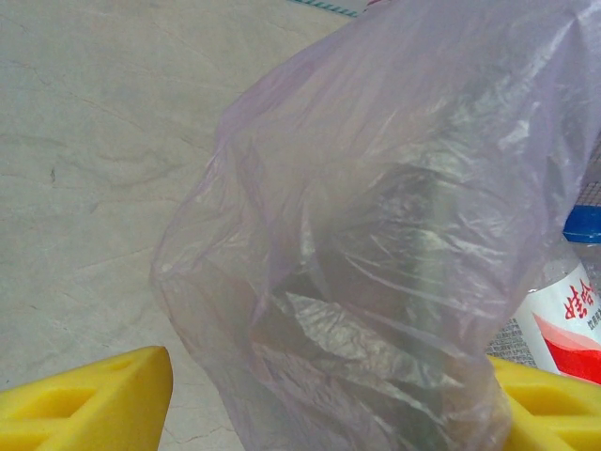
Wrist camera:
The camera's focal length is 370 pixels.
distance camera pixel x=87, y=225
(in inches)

12.1 inches

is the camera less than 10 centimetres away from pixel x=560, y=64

yes

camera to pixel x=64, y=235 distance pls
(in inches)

11.7 inches

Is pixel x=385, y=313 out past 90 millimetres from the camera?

no

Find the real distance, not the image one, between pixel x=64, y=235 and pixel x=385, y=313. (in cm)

31.2 centimetres

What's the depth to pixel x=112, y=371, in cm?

7.6 centimetres

